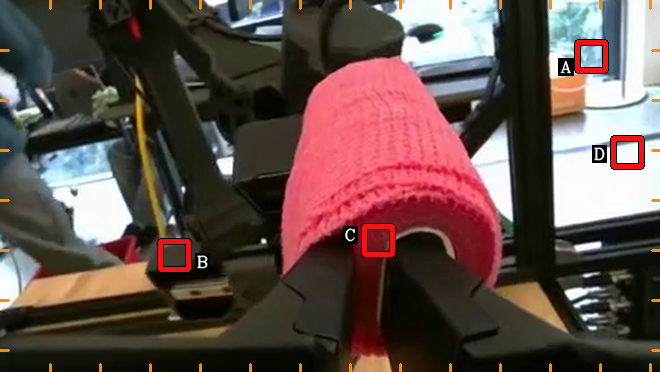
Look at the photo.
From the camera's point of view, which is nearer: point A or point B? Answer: point B
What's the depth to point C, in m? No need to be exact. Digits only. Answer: 0.1
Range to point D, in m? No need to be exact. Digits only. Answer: 2.4
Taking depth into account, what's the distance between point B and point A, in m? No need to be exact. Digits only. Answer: 3.3
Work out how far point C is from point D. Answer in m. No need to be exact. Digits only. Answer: 2.7
